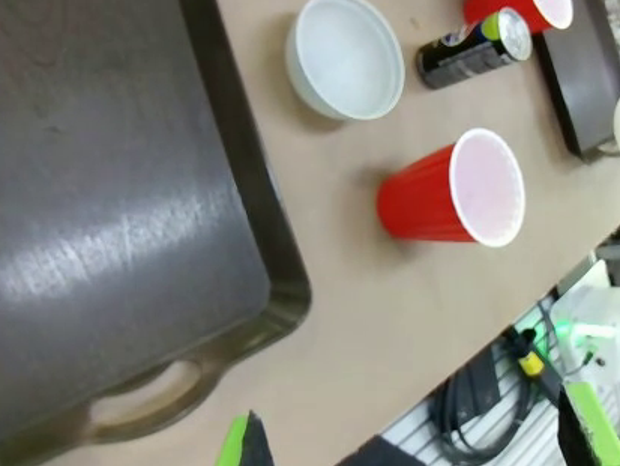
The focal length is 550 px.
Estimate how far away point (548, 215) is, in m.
0.697
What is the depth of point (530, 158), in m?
0.685
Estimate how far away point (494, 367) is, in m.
0.799
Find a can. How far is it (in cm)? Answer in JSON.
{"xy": [487, 45], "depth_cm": 48.6}
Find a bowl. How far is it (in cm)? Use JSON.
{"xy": [344, 53], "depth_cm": 47.9}
